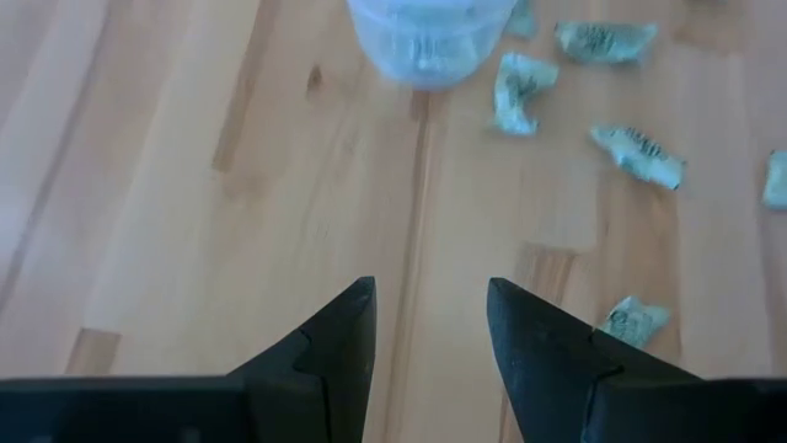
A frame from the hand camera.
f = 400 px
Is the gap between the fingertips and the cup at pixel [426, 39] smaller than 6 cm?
No
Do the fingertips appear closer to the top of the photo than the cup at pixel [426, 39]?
No
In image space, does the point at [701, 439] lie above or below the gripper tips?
Below
